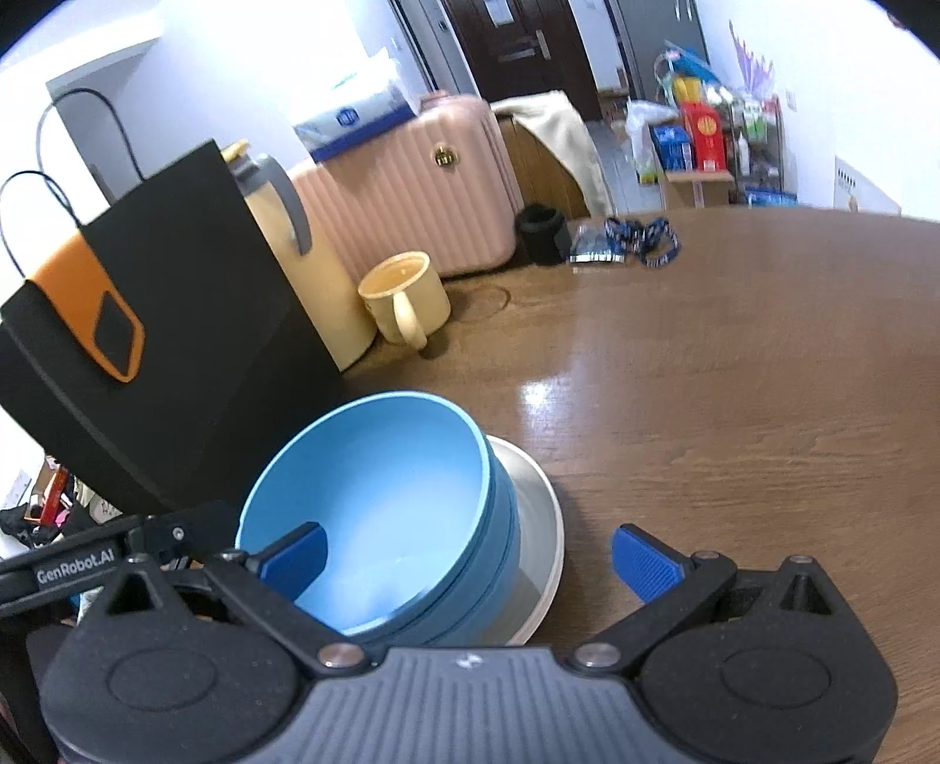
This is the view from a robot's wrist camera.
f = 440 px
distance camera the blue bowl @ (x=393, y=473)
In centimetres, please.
Looks like 28 cm.
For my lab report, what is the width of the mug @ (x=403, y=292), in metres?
Probably around 0.09 m.
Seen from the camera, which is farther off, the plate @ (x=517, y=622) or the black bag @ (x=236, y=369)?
I think the black bag.
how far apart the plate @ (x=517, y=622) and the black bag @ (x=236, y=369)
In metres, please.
About 0.30 m, straight-line.
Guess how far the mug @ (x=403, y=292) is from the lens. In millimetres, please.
The depth is 468 mm.
